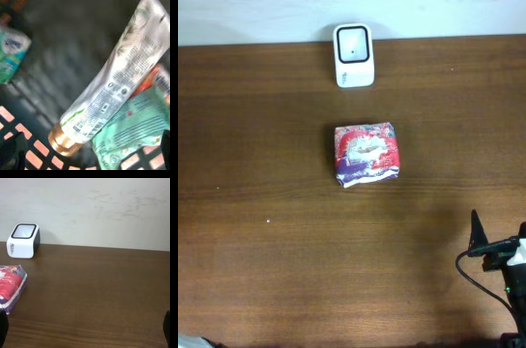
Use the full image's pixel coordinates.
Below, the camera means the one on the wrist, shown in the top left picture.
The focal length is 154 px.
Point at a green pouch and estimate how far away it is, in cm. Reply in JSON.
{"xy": [136, 127], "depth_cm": 17.3}
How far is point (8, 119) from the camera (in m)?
0.208
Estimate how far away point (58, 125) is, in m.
0.192
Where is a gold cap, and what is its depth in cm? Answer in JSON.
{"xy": [61, 139], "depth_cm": 18.7}
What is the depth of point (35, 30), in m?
0.213
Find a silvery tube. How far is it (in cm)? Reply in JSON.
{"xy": [118, 85], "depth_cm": 17.4}
